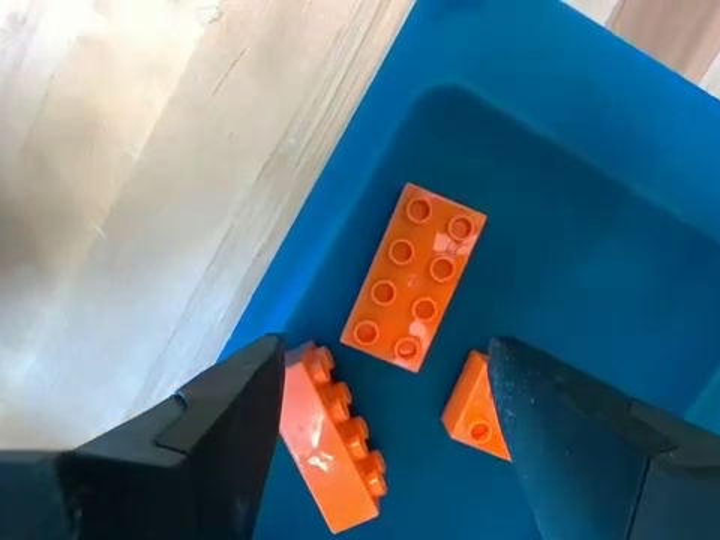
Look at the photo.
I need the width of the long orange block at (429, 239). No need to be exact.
Approx. 3 cm.
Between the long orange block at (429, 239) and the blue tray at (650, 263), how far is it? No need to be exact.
Approx. 10 cm.
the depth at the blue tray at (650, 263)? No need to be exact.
Approx. 20 cm.
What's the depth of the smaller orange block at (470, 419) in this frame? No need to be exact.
Approx. 18 cm.
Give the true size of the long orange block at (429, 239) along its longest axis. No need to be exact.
Approx. 6 cm.
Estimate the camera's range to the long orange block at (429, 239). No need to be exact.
Approx. 18 cm.
